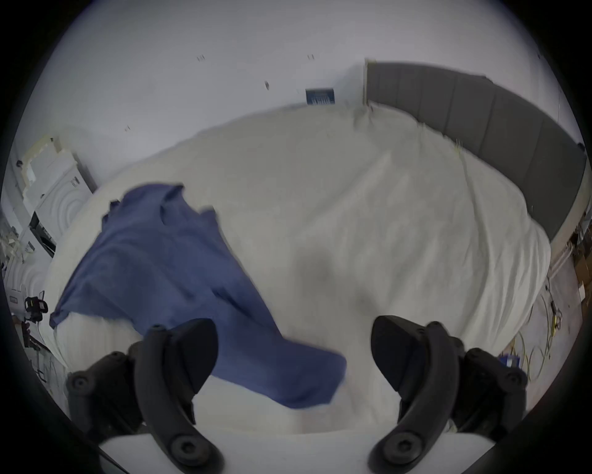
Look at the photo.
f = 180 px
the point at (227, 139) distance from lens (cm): 56.7
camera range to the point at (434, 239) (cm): 21.3
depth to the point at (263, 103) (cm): 82.2
